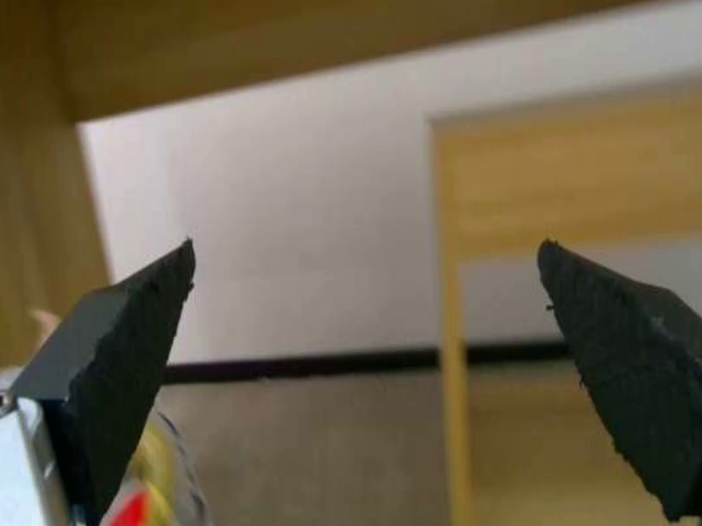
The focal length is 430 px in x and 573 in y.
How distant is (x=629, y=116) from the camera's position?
352 millimetres

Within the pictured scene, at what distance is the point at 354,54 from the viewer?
61.8 cm

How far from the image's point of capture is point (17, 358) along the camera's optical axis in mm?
645

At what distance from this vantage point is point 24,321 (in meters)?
0.665

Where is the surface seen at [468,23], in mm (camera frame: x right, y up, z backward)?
(164, 253, -595)

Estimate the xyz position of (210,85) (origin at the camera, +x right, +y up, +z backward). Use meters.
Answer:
(-0.217, 0.206, -0.640)

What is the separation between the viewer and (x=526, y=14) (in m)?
0.584

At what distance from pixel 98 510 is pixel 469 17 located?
0.629m

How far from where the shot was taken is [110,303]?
8.9cm

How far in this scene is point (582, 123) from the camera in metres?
0.357

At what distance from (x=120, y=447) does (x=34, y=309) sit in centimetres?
75.9

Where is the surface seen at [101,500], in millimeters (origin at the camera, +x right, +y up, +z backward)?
(-47, -33, -77)

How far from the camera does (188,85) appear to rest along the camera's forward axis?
0.640 m

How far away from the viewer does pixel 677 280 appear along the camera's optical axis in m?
0.935
